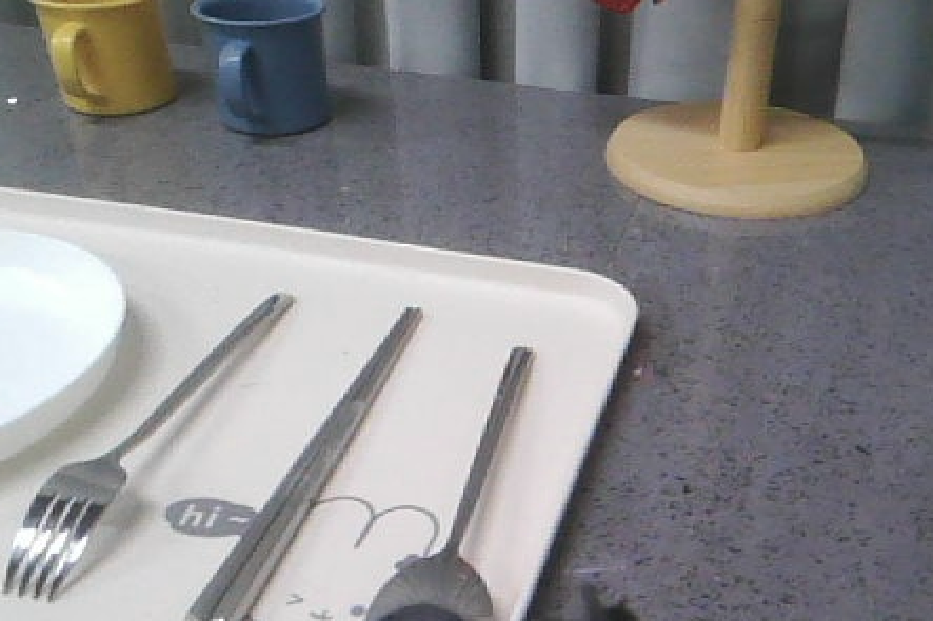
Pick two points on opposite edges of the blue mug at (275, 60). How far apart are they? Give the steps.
Real span ≈ 6.1 cm
Edges: (217, 64), (322, 58)
Span in the image = √((322 - 217)² + (64 - 58)²) = 105 px
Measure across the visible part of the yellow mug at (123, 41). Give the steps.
Real span ≈ 6.5 cm
Edges: (49, 50), (164, 37)
Span in the image = √((164 - 49)² + (50 - 37)²) = 116 px
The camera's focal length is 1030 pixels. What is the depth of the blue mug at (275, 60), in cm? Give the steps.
Distance from the camera = focal length · real span / span in the image = 1030 · 6.1 / 105 = 59.8 cm
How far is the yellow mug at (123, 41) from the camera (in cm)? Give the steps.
Distance from the camera = focal length · real span / span in the image = 1030 · 6.5 / 116 = 57.7 cm
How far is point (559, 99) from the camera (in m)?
0.683
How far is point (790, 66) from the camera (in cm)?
68.7
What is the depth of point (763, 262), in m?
0.506
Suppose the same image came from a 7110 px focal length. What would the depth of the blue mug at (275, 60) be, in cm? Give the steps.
Distance from the camera = focal length · real span / span in the image = 7110 · 6.1 / 105 = 413.1 cm
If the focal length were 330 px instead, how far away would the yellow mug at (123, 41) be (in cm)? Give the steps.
Distance from the camera = focal length · real span / span in the image = 330 · 6.5 / 116 = 18.5 cm
